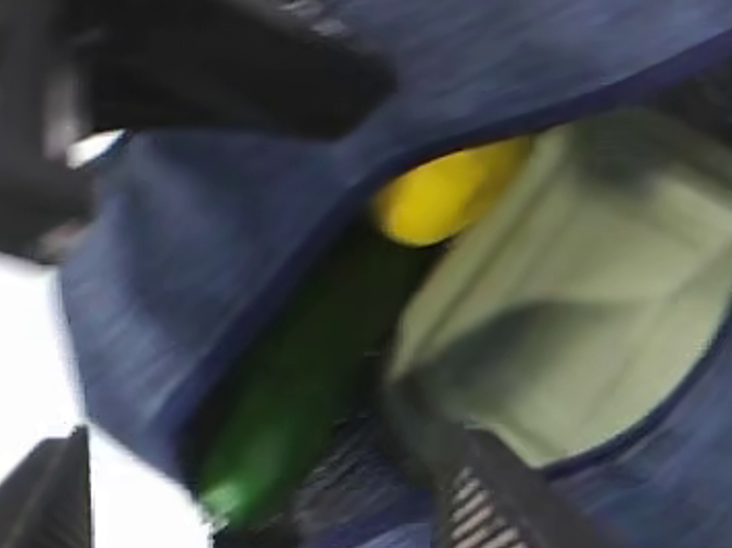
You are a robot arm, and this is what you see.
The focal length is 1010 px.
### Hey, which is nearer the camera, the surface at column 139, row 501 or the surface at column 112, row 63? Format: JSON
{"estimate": "surface at column 112, row 63"}

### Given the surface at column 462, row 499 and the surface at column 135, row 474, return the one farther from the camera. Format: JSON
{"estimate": "surface at column 135, row 474"}

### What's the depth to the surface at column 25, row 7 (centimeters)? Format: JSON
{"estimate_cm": 19.6}

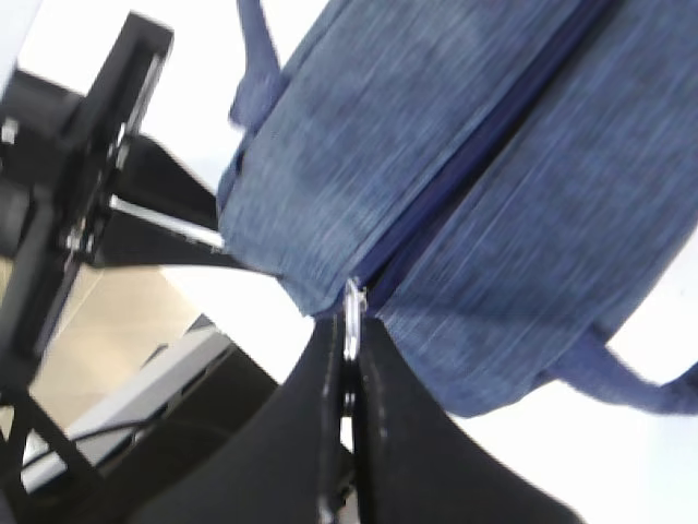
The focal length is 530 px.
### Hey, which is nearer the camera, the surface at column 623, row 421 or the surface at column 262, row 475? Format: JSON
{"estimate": "surface at column 262, row 475"}

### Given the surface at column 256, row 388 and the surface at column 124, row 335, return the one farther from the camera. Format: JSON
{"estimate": "surface at column 124, row 335"}

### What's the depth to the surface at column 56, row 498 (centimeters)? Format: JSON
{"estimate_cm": 55.3}

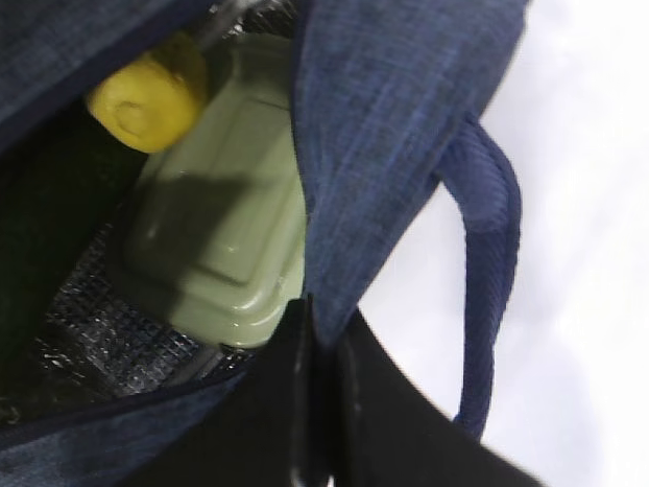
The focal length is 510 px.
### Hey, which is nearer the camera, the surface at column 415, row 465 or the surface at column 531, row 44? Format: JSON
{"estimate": "surface at column 415, row 465"}

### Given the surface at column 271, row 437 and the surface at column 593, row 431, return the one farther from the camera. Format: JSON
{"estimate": "surface at column 593, row 431"}

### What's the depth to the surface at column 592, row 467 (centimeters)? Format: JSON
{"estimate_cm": 33.4}

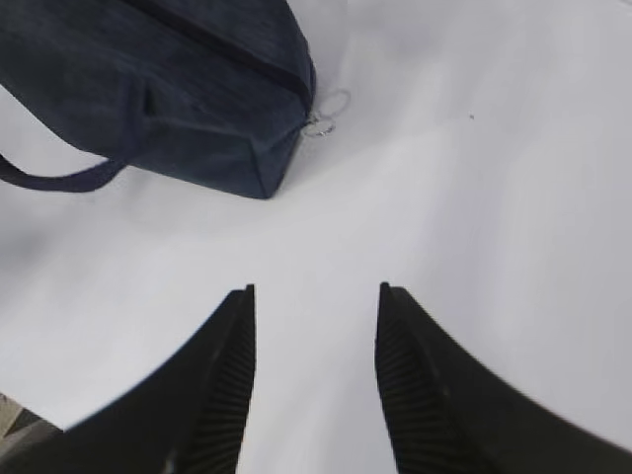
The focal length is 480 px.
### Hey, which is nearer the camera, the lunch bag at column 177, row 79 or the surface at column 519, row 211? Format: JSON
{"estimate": "lunch bag at column 177, row 79"}

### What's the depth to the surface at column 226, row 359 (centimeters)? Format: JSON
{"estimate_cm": 8.9}

